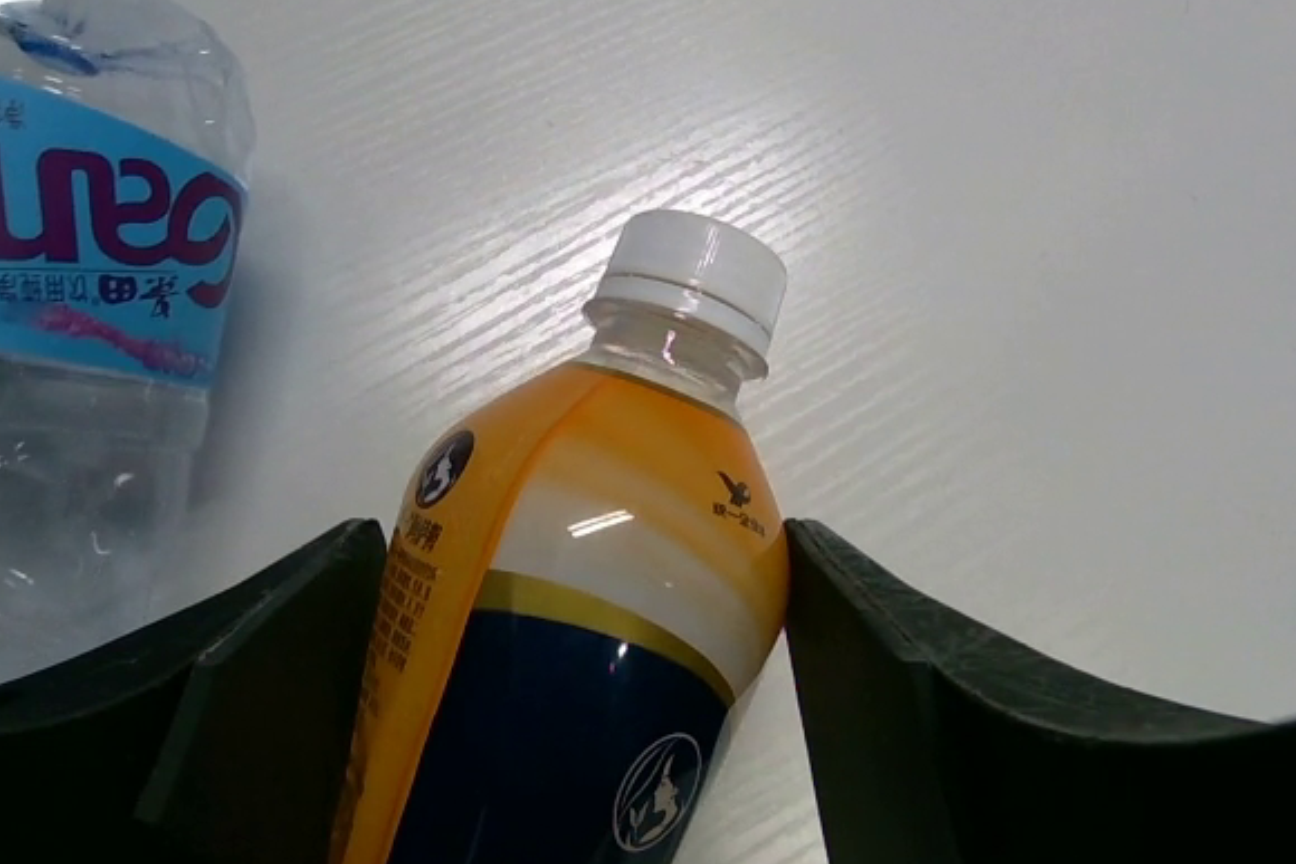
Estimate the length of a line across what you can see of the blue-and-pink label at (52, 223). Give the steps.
Actual size ~ 3.7 cm
Opposite edges: (29, 358), (74, 101)
Size in pixels = sqrt((74 - 29)**2 + (358 - 101)**2) = 261 px
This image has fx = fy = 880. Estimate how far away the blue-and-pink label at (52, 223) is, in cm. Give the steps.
Distance = focal length * actual size / size in pixels = 880 * 3.7 / 261 = 12.5 cm
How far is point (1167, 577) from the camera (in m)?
0.19
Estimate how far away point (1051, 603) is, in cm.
19.0
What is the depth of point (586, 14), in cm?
20.2
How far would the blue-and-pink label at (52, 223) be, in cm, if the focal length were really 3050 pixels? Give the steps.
Distance = focal length * actual size / size in pixels = 3050 * 3.7 / 261 = 43.2 cm
